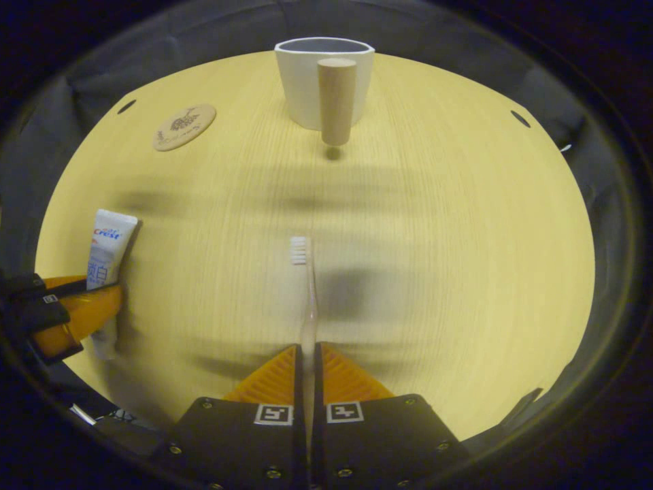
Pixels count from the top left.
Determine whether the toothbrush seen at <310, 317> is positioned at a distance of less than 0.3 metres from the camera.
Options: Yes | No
Yes
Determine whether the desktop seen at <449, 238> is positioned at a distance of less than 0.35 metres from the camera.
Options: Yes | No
Yes
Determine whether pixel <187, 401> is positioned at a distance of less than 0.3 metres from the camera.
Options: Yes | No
Yes
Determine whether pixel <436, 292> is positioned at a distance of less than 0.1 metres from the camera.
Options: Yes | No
No
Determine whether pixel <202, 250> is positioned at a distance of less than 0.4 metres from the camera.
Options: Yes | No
Yes
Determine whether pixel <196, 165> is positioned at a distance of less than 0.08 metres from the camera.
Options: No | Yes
No
